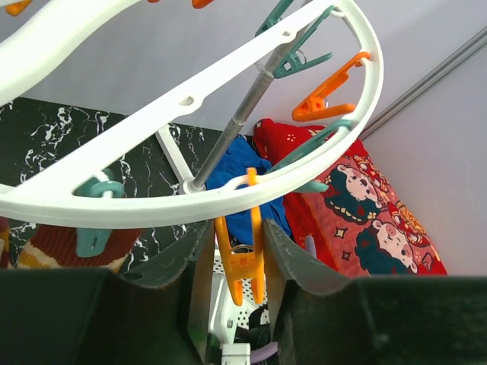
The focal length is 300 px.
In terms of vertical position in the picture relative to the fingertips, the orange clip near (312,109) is further up.
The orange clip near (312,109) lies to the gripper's right.
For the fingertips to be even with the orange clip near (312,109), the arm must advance 12.2 cm.
